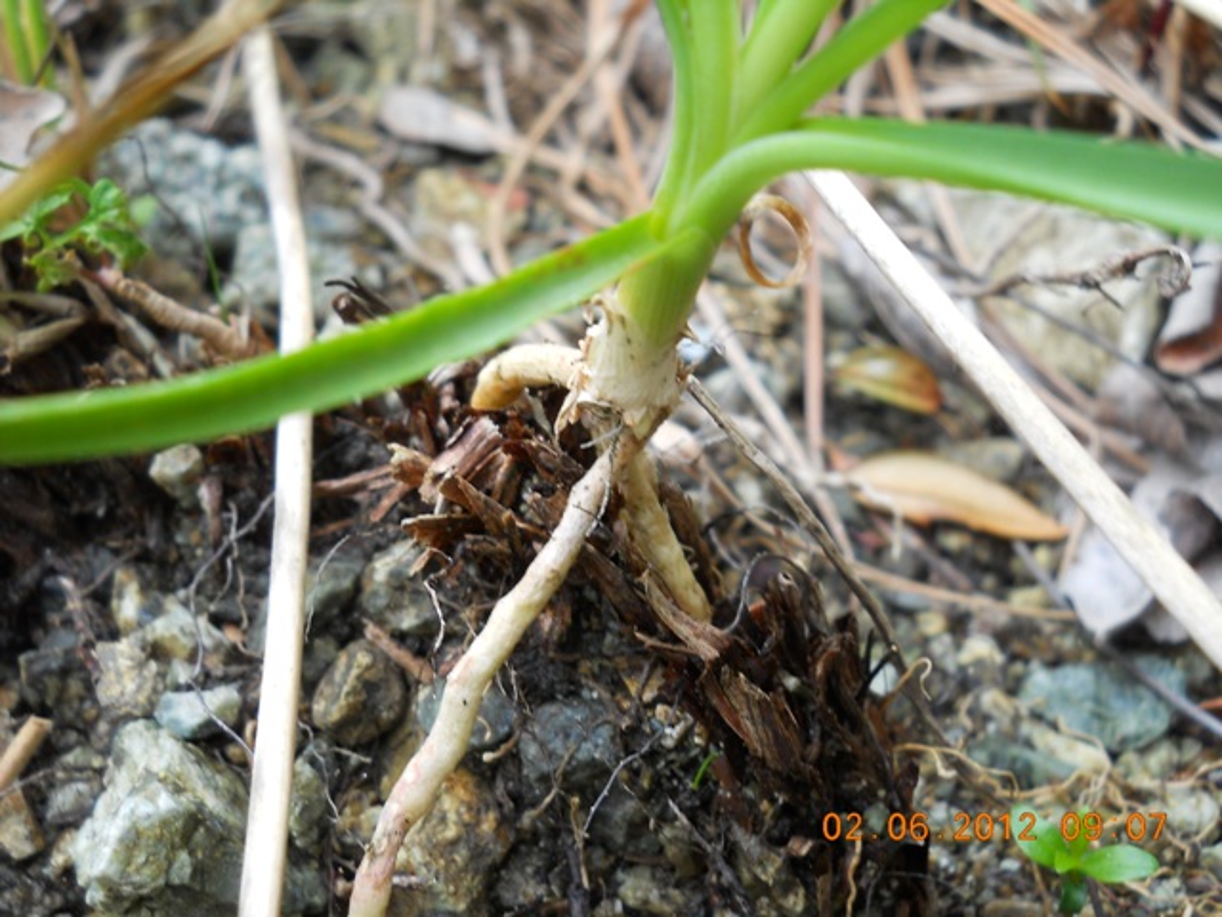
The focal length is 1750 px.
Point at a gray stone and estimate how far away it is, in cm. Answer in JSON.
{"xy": [1104, 700], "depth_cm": 26.6}
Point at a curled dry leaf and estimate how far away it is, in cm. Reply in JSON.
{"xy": [948, 497], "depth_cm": 28.9}
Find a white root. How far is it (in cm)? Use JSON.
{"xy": [661, 539], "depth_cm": 22.3}
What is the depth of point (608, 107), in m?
0.338
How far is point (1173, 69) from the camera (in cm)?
31.8
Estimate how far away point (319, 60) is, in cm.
35.1
